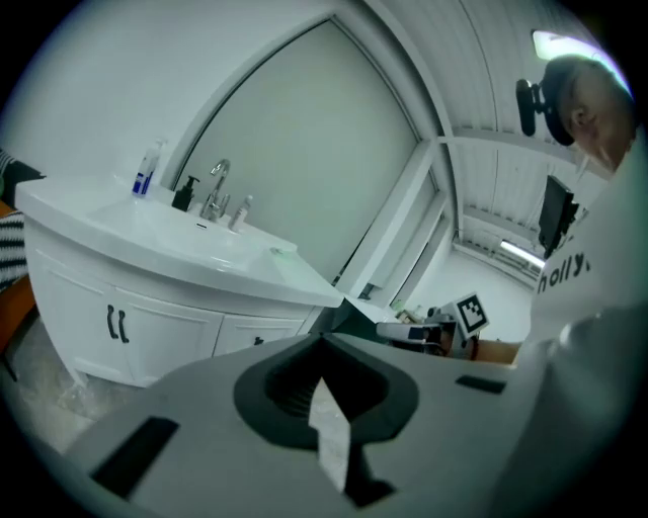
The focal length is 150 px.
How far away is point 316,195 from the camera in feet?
3.483

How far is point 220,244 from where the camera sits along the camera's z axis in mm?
471

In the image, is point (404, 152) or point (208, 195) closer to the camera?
point (208, 195)

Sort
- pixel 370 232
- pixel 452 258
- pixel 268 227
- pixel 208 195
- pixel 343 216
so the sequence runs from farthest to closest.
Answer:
pixel 452 258 > pixel 370 232 > pixel 343 216 > pixel 268 227 > pixel 208 195

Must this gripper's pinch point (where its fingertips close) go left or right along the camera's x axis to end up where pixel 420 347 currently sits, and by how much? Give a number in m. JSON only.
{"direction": "right", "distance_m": 0.155}

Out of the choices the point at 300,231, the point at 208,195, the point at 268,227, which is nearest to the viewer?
the point at 208,195

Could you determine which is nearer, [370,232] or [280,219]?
[280,219]

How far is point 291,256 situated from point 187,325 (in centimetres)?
53.7

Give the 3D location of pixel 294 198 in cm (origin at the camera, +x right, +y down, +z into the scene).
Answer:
(-19.1, -41.6, 98.4)

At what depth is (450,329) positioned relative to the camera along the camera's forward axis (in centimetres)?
18.8

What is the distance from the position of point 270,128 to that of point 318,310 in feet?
3.276

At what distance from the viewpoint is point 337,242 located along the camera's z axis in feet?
4.537

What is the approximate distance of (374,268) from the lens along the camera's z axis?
154.5 cm

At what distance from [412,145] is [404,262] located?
5.101 ft

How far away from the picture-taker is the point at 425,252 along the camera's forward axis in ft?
8.503

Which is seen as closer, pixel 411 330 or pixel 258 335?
pixel 411 330

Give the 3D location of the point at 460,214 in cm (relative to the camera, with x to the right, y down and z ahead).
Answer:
(260.5, -85.4, 224.7)

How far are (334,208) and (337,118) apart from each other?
682mm

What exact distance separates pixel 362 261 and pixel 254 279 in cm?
128.6

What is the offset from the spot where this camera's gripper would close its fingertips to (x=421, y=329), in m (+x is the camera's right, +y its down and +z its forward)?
(0.147, 0.055, 0.091)

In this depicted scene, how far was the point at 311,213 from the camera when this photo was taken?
111.0 centimetres

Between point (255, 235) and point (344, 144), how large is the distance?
93.1 centimetres

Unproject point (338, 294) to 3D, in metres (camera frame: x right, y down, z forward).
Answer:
(0.061, 0.130, 0.557)

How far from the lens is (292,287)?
40.4 cm

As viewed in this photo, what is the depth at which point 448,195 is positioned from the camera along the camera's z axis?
1890 mm

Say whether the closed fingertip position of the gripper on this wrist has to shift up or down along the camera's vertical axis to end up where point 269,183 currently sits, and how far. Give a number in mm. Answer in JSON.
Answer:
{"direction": "up", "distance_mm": 524}

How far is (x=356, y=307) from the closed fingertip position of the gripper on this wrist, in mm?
869
